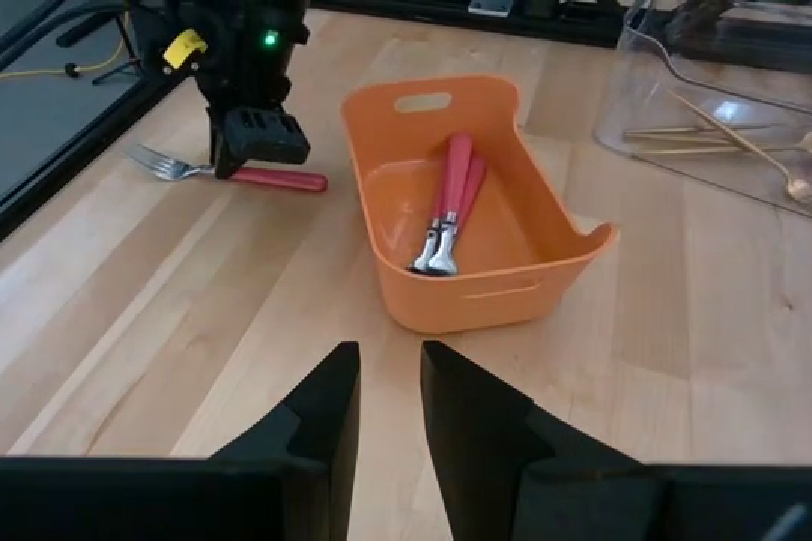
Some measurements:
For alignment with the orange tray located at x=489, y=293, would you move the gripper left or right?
Right
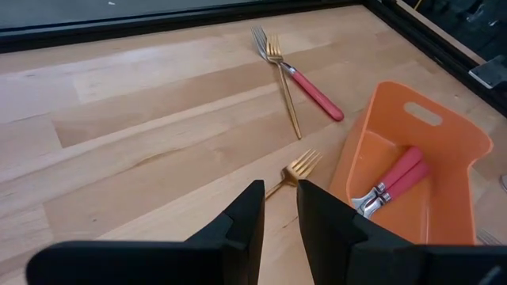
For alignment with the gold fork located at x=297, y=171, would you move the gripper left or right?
Right
